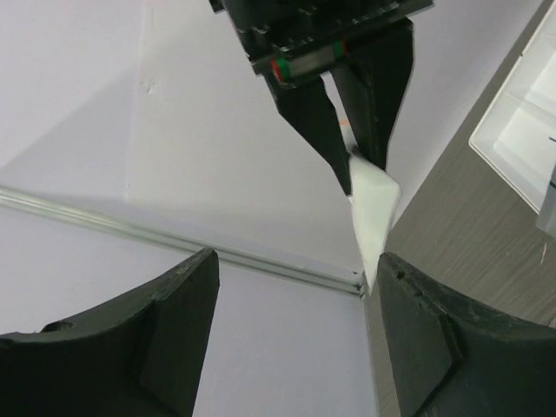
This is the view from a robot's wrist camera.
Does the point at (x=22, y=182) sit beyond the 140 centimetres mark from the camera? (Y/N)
N
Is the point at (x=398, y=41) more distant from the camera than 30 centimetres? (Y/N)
N
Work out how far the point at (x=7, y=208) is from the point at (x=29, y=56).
39.6 centimetres
